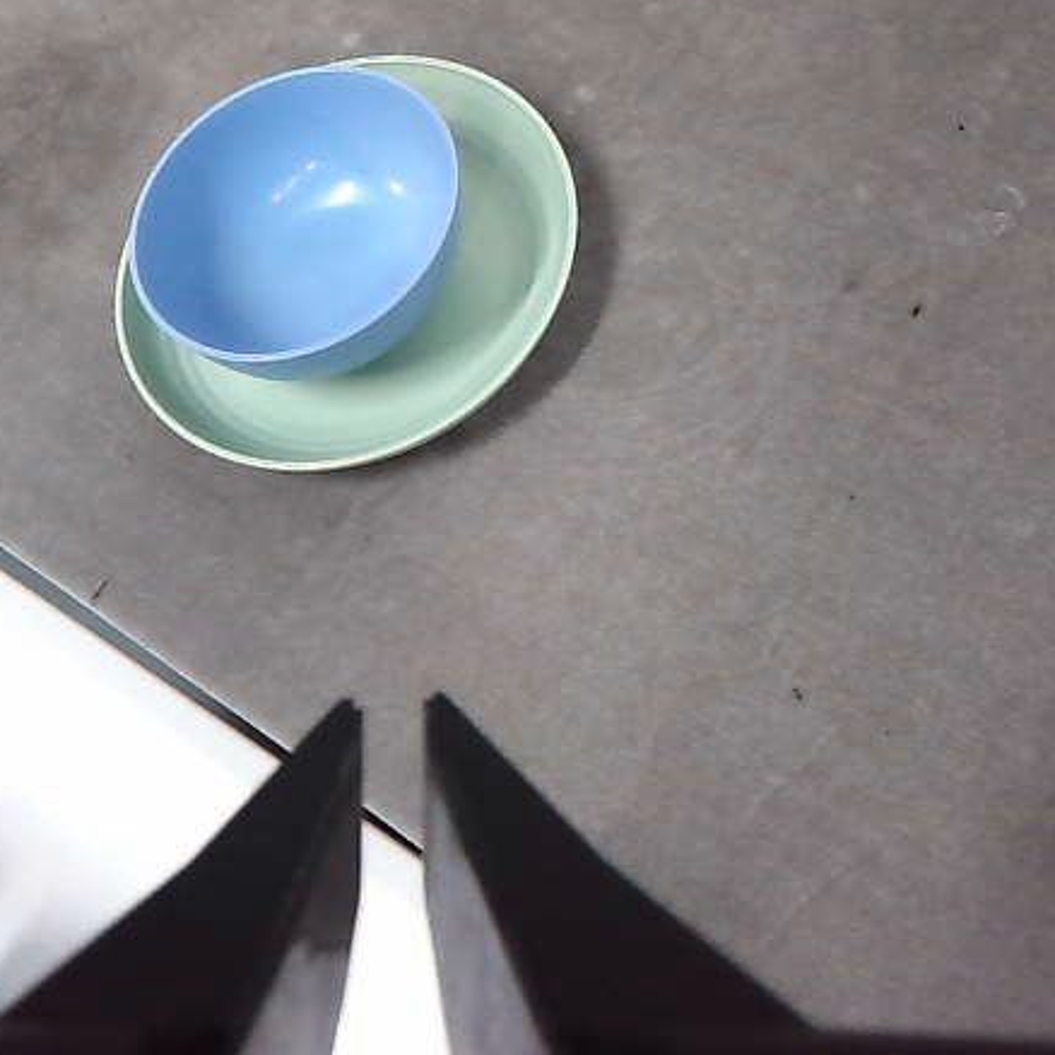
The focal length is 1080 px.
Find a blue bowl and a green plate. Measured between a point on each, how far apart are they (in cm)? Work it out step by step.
Blue bowl: at (297, 213), depth ≈ 46.9 cm
Green plate: at (516, 225), depth ≈ 44.3 cm
Difference in the image plane ≈ 9.2 cm
Depth difference = 46.9 - 44.3 = 2.6 cm
Straight-line distance = √(difference in the image plane² + depth difference²) = √(9.2² + 2.6²) = 9.6 cm
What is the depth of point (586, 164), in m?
0.46
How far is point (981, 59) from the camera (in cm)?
42.4
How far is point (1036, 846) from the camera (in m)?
0.32
